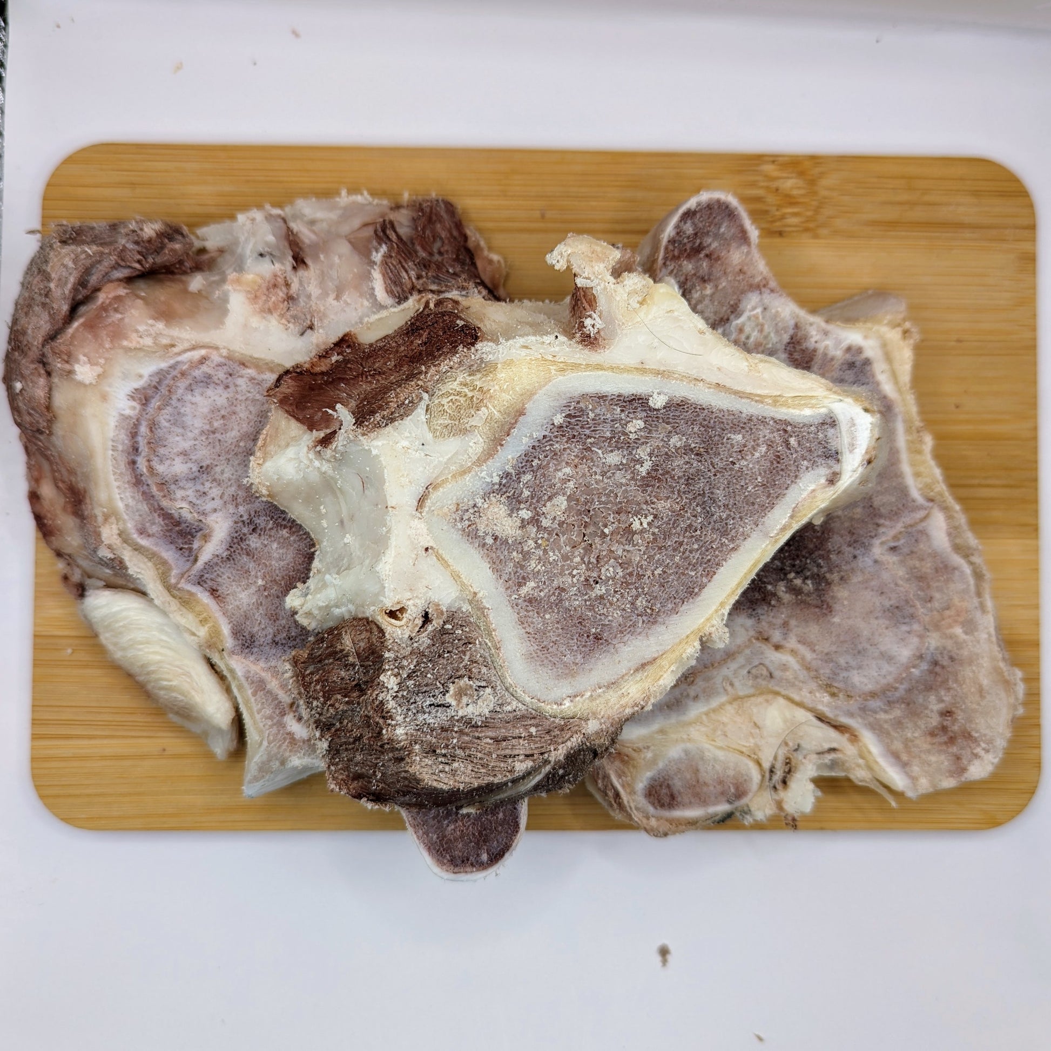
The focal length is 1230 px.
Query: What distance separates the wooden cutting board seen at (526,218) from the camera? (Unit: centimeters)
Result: 33.9
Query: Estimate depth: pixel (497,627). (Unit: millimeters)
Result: 272
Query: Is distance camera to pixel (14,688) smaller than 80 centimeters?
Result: Yes.
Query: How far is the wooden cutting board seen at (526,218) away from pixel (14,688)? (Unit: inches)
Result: 7.6
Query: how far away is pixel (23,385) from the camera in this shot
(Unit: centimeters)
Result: 30.7
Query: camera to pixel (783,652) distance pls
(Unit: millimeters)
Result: 319
